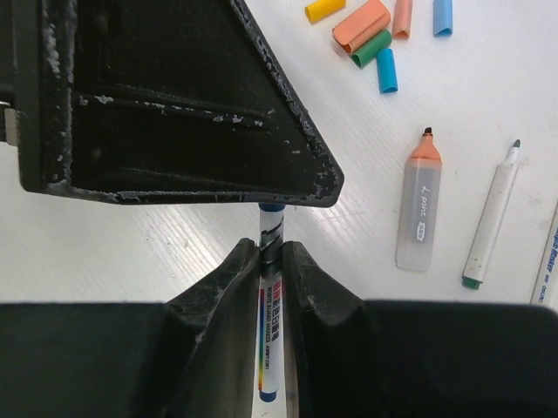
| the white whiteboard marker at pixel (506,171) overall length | 110mm |
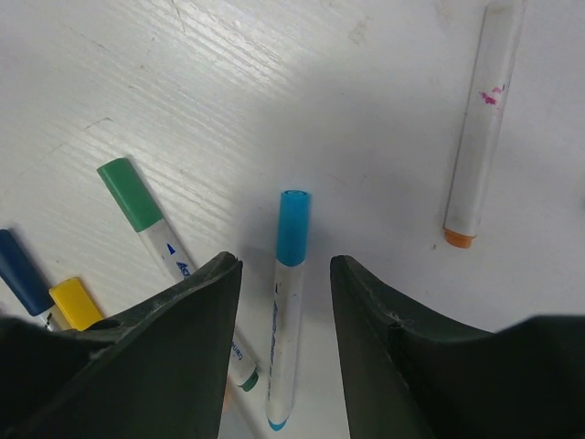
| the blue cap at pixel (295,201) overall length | 33mm |
